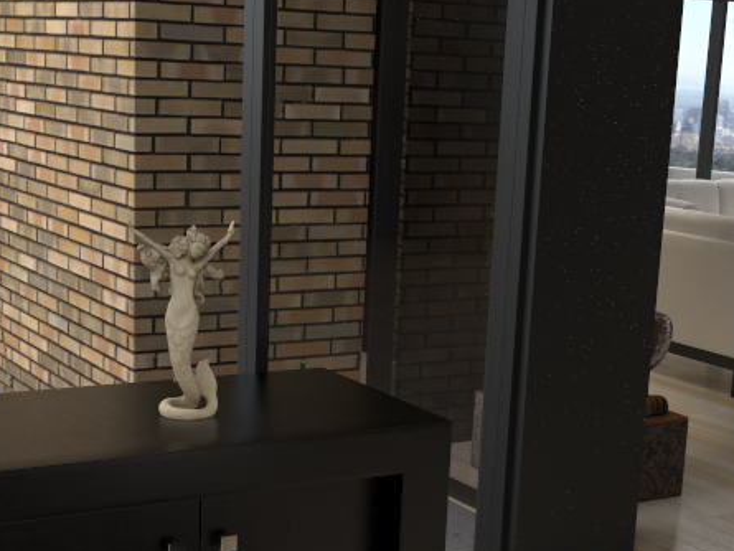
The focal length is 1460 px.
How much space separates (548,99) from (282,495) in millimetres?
1550

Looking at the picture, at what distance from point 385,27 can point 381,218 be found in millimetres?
515

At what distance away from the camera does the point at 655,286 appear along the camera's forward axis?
4.52 m

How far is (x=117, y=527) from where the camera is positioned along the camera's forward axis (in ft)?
9.99

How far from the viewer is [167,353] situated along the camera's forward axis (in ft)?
12.5

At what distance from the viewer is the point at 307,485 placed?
327 cm

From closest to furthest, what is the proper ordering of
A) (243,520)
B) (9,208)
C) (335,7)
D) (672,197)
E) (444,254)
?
(243,520)
(9,208)
(335,7)
(444,254)
(672,197)

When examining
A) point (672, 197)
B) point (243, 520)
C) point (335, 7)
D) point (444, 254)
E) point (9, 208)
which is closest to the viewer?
point (243, 520)

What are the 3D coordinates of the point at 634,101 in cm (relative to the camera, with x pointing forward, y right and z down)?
(436, 79, -51)

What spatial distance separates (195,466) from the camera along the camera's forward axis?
119 inches

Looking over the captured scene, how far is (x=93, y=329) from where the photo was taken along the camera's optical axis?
3.70 metres

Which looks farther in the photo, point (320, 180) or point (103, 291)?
point (320, 180)

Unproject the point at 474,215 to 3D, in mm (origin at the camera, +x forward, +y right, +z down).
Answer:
(4255, 312, -172)

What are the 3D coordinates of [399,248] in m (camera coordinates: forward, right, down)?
(4.14, 0.09, -0.07)

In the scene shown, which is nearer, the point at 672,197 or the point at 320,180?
the point at 320,180

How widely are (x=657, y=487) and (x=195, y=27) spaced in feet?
8.49

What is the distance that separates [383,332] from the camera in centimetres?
415

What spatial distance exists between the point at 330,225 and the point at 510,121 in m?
0.65

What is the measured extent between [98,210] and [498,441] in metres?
1.46

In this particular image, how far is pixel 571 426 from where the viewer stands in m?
4.44

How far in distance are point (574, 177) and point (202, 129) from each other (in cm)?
115

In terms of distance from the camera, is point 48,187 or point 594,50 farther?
point 594,50

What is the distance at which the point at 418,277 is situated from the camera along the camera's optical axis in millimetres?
4185
